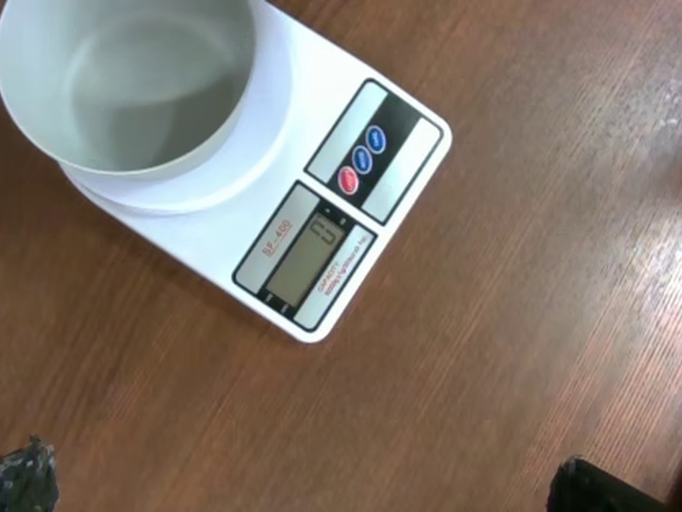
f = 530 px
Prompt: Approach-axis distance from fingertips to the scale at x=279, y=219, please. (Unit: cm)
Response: Depth-wise, along the approach, the scale at x=279, y=219 lies in front of the fingers by 21.4 cm.

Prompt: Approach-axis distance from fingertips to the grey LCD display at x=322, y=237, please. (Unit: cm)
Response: Depth-wise, along the approach, the grey LCD display at x=322, y=237 lies in front of the fingers by 21.2 cm.

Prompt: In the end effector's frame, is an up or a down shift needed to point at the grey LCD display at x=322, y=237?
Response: To aim directly at the grey LCD display at x=322, y=237, the end effector must shift, in its own frame, down.

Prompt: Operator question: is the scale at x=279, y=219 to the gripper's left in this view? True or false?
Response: True.

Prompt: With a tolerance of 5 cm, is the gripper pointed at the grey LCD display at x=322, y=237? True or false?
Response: True.

